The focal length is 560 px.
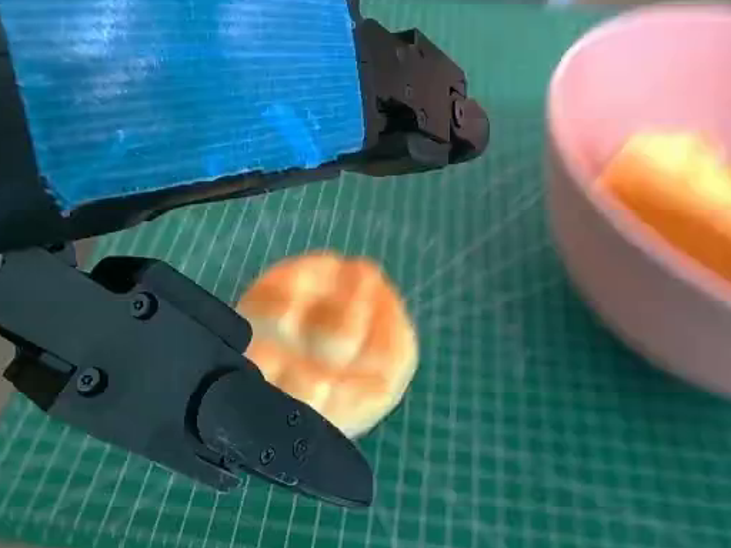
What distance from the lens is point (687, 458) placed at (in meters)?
0.223

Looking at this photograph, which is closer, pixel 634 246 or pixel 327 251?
pixel 634 246

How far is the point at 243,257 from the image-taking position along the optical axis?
0.279m

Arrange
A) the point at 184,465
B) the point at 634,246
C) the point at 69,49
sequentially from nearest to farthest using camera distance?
the point at 69,49 < the point at 184,465 < the point at 634,246

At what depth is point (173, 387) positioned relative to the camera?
86mm

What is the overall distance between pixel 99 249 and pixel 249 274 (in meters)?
0.078

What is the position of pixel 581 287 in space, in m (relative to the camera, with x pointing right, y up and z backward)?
(0.088, -0.005, -0.227)

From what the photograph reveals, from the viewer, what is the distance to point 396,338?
0.200m

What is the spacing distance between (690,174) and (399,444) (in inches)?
6.58

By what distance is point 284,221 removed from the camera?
29.5cm

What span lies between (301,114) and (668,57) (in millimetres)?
255

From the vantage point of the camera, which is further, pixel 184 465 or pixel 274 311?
pixel 274 311

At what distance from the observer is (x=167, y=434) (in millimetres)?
85

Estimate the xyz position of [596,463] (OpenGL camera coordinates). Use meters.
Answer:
(0.091, -0.074, -0.221)

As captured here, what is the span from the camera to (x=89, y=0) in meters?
0.056

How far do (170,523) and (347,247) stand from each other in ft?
0.477

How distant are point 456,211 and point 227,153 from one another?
9.58 inches

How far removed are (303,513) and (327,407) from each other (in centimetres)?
5.6

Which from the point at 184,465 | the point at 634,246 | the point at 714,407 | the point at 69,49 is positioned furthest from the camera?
the point at 714,407

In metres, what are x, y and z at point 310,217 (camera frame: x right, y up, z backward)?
(-0.029, 0.030, -0.297)

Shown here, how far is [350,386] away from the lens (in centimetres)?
18.4

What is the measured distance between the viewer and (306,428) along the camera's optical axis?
10.5cm

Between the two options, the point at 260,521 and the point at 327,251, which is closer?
the point at 260,521
